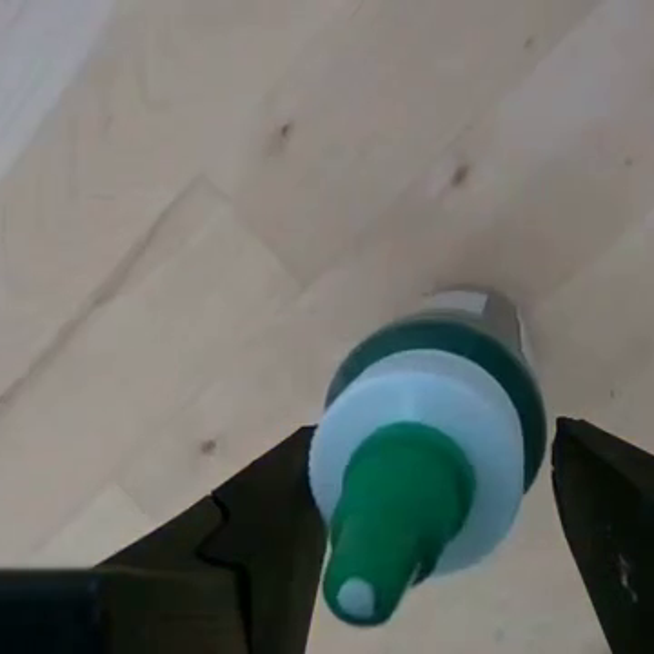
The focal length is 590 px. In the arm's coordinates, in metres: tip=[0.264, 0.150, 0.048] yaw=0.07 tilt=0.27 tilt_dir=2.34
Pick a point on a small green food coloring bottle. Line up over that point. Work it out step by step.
Small green food coloring bottle: at (431, 436)
Where the gripper would land: (437, 435)
Gap right in the picture ≈ 0.002 m
Gap up in the picture ≈ 0.009 m
Picture right, in the arm's axes = (cos(yaw), sin(yaw)) = (cos(0.07), sin(0.07)) = (0.998, 0.070)
Picture up, in the arm's axes = (-sin(yaw), cos(yaw)) = (-0.070, 0.998)
Move = gap right * picture right + gap up * picture up = 0.002 * (0.998, 0.070) + 0.009 * (-0.070, 0.998) = (0.001, 0.009) m
New position = tip + move = (0.264, 0.150) + (0.001, 0.009) = (0.265, 0.159) m
Distance to move = sqrt(0.001^2 + 0.009^2) = 0.009 m
Lined up before moving (within 0.02 m)? 0.009 < 0.02, so yes
